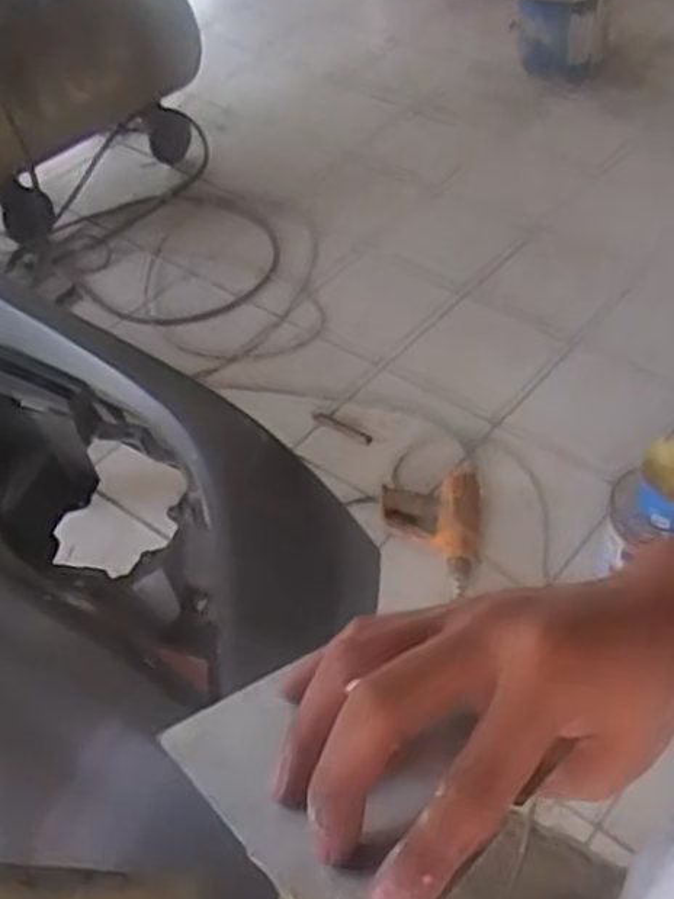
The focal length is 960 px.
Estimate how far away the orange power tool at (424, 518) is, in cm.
178.3
